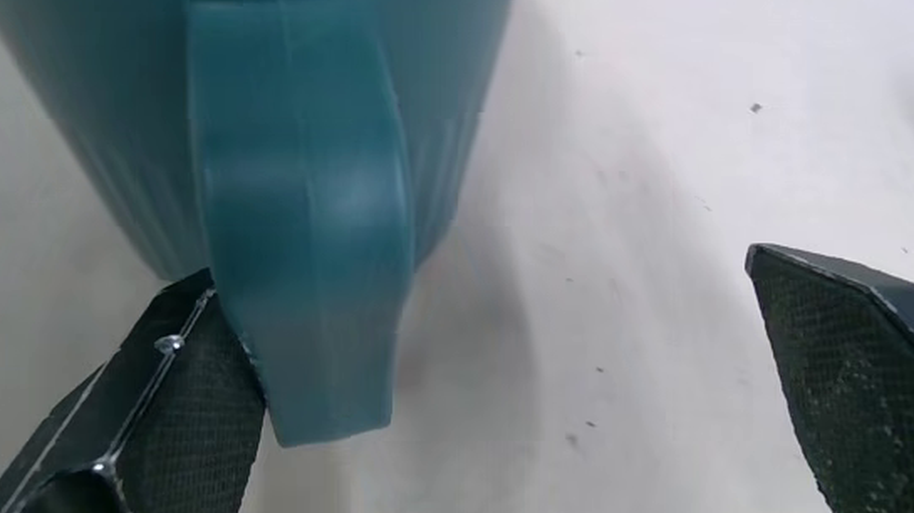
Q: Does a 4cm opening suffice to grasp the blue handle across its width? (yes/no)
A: Yes.
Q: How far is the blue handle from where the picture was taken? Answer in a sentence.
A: In this image, the depth of the blue handle is roughly 5.8cm.
